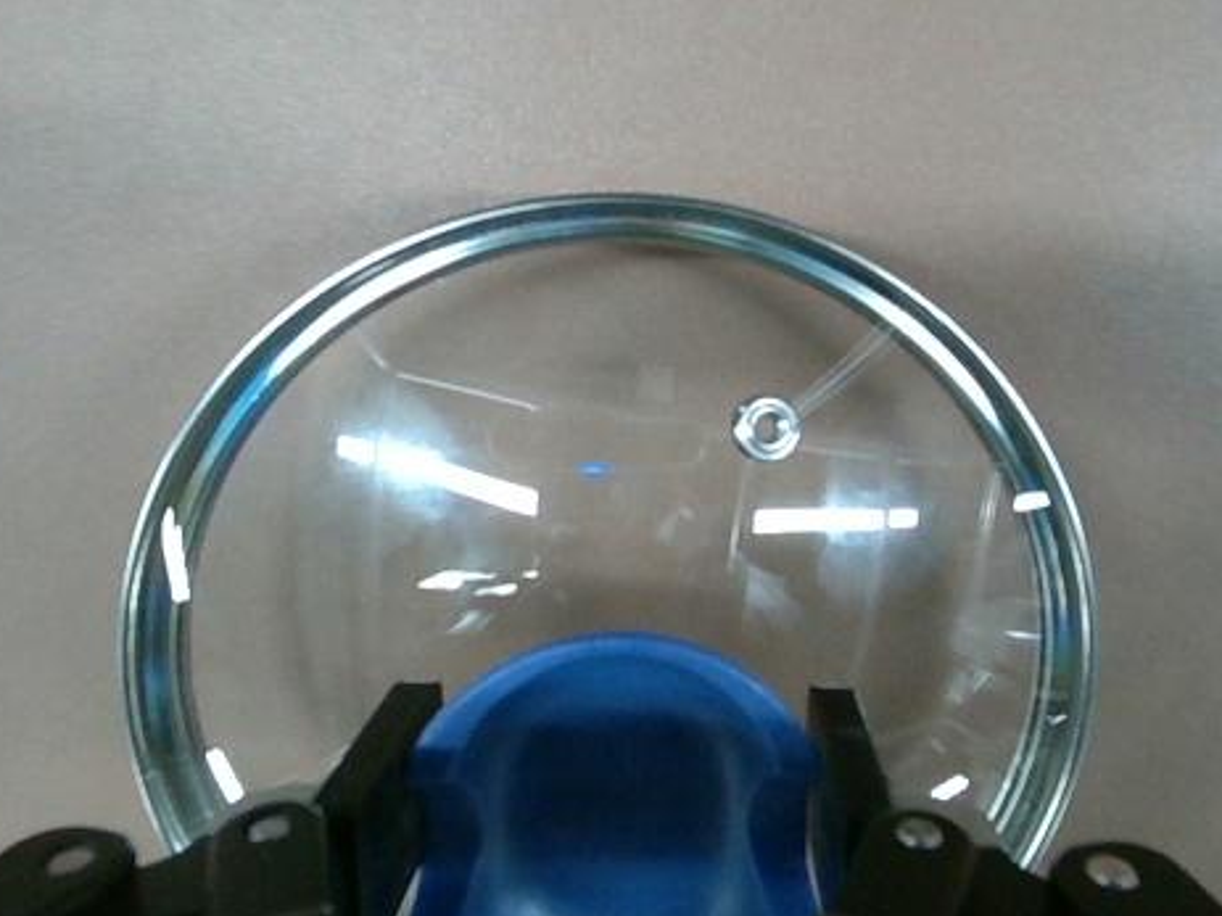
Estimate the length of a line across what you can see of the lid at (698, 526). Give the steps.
True size ≈ 17.8 cm
Edge pixels: (140, 516), (1080, 533)
Size in pixels = √((1080 - 140)² + (533 - 516)²) = 940 px
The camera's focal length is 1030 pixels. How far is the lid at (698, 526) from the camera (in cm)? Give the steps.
Distance = focal length × true size / size in pixels = 1030 × 17.8 / 940 = 19.5 cm
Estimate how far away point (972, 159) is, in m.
0.205
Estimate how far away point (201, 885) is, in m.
0.111
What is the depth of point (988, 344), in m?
0.211
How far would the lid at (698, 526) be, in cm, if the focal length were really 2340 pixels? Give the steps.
Distance = focal length × true size / size in pixels = 2340 × 17.8 / 940 = 44.3 cm
